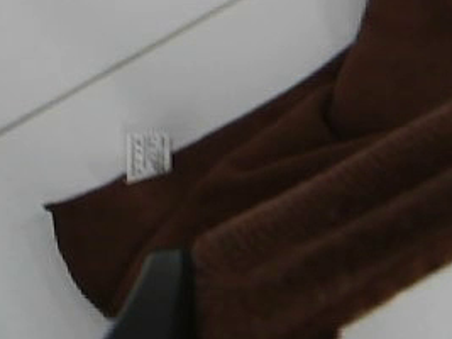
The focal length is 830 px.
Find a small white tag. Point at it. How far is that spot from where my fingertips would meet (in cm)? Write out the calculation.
Where the fingertips would meet: at (192, 310), depth ≈ 12.1 cm
Small white tag: at (149, 144), depth ≈ 51.8 cm
Forward = object depth - fingertip depth = 51.8 - 12.1 = 39.7 cm
Right of the fingertips ≈ -2.7 cm
Down from the fingertips ≈ 0.2 cm
Distance = √(forward² + right² + down²) = √(39.7² + (-2.7)² + 0.2²) = 39.8 cm
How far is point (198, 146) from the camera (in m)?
0.510
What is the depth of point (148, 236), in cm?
48.2
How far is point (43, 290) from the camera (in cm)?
48.6
